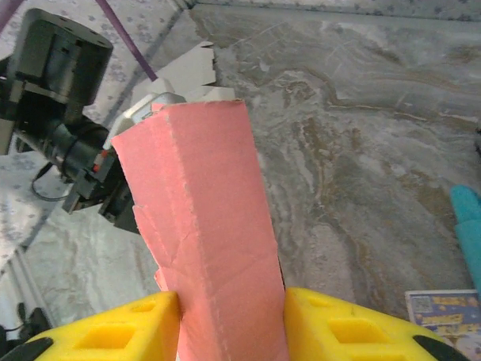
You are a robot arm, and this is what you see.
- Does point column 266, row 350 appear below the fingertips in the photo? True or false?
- True.
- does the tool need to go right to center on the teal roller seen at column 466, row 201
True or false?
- True.
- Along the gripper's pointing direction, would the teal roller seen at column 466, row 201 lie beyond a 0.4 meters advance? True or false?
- False.
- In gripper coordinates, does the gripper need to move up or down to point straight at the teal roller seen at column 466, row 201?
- Down.
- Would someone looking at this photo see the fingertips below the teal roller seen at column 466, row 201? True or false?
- True.
